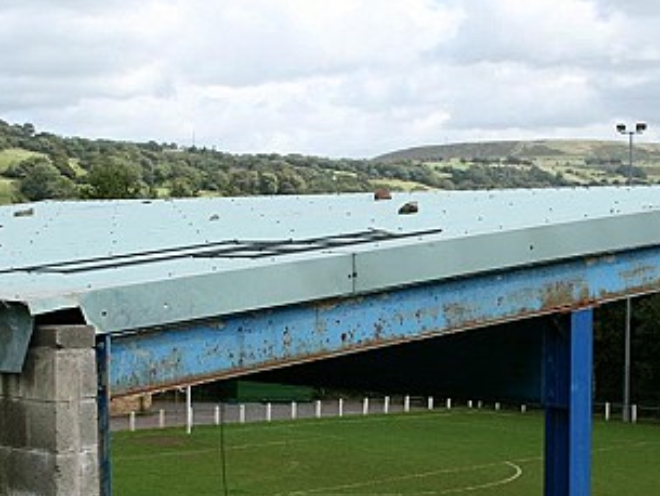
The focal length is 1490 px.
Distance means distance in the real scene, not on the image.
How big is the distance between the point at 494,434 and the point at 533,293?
109 ft

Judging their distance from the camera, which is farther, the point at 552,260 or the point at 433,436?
the point at 433,436

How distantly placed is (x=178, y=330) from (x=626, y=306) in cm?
4310

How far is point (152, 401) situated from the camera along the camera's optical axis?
2101 inches

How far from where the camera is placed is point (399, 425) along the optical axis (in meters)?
46.9

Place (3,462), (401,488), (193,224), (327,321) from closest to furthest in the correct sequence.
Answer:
(3,462) < (327,321) < (193,224) < (401,488)

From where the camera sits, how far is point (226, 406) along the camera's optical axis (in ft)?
174

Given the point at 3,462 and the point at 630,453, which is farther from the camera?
the point at 630,453

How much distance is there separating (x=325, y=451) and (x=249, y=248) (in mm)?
29555

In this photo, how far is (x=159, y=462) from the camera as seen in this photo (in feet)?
126

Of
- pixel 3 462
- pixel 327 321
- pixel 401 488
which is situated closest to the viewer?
pixel 3 462

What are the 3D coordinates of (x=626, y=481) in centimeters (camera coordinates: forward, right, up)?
(3460, 698, -550)

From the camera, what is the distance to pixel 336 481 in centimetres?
3483

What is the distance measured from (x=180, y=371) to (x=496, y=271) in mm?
3010

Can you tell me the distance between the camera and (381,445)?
4187cm

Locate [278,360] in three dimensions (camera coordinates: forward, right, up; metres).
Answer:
(9.76, -0.34, -0.74)

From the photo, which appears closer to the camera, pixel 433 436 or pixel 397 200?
pixel 397 200

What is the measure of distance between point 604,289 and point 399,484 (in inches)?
900

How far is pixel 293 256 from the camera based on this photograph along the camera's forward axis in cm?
1005

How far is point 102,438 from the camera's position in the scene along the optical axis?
8541 millimetres

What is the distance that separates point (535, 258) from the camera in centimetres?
1132

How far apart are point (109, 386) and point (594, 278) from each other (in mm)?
4883

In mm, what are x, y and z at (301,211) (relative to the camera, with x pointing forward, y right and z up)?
(15501, -290, 380)
